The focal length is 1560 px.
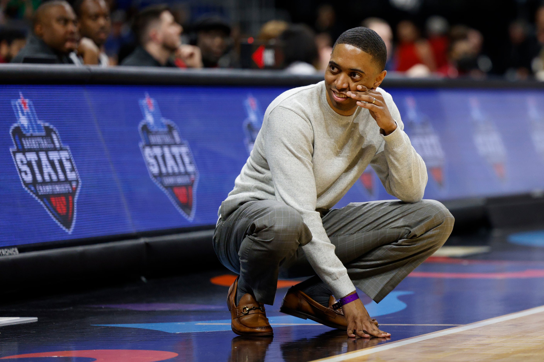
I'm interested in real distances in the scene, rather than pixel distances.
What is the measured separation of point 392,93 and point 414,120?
421 millimetres

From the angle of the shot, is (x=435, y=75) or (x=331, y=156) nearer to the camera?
(x=331, y=156)

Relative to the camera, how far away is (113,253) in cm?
971

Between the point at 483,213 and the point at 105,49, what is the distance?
9.23m

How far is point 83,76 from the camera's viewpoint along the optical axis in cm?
1005

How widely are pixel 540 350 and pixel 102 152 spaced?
185 inches

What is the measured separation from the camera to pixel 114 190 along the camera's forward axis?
10055mm

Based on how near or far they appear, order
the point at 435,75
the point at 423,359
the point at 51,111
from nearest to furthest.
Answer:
the point at 423,359, the point at 51,111, the point at 435,75

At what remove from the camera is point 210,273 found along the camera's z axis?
1107 cm

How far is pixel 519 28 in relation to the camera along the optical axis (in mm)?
25328

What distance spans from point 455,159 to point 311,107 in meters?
8.43

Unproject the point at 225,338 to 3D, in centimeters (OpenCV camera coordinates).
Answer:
(-21, 70, 693)

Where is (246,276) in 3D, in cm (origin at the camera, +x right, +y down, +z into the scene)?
(-11, 41, 678)

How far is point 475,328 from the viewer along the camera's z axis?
23.3 feet

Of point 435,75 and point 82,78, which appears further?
point 435,75

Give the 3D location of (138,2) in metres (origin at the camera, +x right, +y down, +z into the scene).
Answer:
(-2.11, -2.84, 24.80)

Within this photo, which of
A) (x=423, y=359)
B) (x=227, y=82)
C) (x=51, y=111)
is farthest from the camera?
(x=227, y=82)

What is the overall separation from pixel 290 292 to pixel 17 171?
2.31 meters

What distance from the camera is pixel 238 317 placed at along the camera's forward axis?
6.92 metres

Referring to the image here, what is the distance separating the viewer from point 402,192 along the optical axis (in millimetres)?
7301

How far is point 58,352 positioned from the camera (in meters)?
6.43

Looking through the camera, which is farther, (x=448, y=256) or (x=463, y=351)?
(x=448, y=256)

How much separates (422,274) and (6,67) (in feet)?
11.4
